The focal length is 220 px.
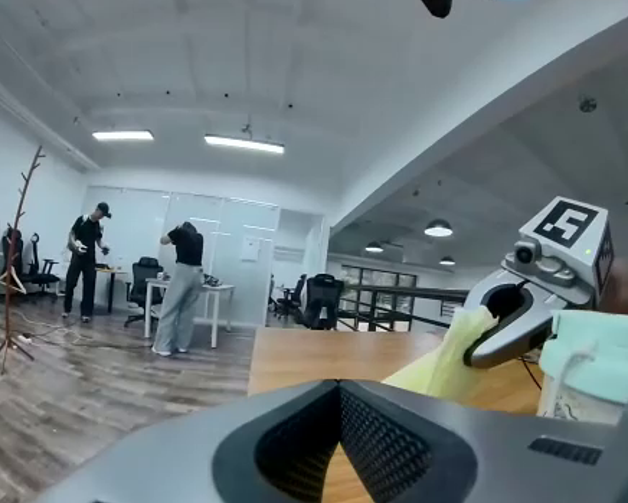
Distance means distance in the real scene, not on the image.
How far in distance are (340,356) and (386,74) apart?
3358 mm

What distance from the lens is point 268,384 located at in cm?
36.6

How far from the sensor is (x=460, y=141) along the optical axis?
1.401 metres

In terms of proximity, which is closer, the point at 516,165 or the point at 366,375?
the point at 366,375

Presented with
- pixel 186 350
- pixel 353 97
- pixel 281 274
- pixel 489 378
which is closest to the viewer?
pixel 489 378

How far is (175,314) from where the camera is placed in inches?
86.14

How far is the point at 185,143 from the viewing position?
4.112 m

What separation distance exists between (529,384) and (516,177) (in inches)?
196.05

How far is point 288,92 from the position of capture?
10.019 feet

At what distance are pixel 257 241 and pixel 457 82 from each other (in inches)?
150.08

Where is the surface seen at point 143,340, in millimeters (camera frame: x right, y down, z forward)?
(-2156, 1046, 2256)

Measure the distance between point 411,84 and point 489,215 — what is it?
15.795 ft

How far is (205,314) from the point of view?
3.833 metres

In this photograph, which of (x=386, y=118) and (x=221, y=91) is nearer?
(x=386, y=118)

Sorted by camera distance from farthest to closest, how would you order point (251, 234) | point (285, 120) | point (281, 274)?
point (281, 274)
point (251, 234)
point (285, 120)

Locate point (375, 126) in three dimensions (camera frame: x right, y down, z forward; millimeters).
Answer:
(847, -1853, 2903)

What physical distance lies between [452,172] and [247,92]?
401.9 cm

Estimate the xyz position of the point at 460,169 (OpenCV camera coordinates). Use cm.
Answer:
(281.3, -169.1, 362.1)

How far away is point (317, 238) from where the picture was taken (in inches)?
182.42

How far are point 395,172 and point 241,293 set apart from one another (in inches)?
130.58

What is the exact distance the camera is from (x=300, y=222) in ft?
17.203

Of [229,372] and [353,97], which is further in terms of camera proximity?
[353,97]

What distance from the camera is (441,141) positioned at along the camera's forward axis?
147.9 centimetres
